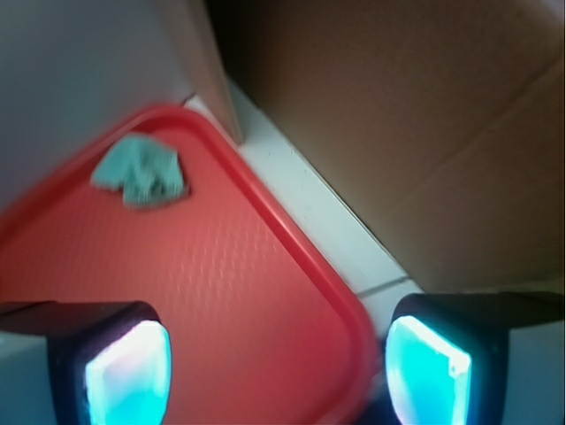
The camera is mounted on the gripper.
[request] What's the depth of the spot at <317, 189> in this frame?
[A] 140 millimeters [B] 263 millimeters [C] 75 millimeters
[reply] [B] 263 millimeters
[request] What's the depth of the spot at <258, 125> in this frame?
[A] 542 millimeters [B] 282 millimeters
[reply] [B] 282 millimeters
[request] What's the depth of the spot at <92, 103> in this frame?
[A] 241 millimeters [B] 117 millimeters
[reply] [A] 241 millimeters
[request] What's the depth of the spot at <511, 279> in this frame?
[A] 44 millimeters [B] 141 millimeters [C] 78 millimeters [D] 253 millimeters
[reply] [B] 141 millimeters
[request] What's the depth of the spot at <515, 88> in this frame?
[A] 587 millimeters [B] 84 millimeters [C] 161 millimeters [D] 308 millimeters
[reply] [B] 84 millimeters
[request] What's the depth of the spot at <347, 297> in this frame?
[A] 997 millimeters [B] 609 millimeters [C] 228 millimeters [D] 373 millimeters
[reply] [C] 228 millimeters
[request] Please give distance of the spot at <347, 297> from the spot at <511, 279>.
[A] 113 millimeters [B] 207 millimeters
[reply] [A] 113 millimeters
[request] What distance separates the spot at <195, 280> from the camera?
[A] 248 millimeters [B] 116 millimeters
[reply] [A] 248 millimeters
